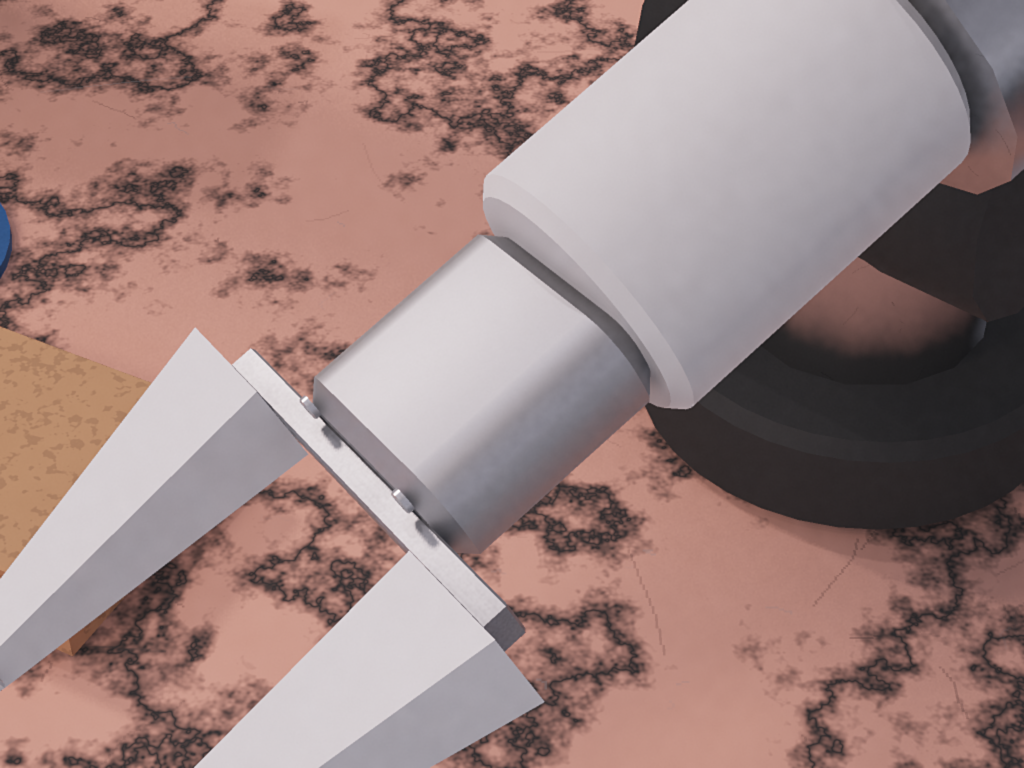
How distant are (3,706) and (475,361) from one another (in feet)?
0.739

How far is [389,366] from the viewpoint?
355mm

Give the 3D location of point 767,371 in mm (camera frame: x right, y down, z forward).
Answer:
(74, -4, 554)

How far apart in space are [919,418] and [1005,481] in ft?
0.123

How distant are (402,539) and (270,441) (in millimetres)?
49

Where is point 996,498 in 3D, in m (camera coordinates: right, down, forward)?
(0.141, 0.033, 0.558)

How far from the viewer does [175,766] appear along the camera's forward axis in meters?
0.494

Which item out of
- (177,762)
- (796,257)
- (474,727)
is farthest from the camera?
(177,762)

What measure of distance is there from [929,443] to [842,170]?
205mm

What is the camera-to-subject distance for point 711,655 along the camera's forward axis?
0.521 metres

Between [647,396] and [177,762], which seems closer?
[647,396]

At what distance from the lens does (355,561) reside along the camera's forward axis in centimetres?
54.7

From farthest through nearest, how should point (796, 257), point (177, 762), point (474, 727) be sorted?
point (177, 762) → point (796, 257) → point (474, 727)

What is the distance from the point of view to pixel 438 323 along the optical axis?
1.170 feet

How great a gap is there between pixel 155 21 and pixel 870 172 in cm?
47.4

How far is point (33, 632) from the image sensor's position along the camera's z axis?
36.5 centimetres

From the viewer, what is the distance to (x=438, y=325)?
0.356 metres

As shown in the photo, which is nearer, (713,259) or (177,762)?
(713,259)

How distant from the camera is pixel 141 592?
1.766 feet

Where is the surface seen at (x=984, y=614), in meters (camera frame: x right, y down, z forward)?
(0.131, 0.064, 0.532)

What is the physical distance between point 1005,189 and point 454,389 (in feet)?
0.617

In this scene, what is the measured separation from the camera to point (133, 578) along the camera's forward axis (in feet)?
1.222
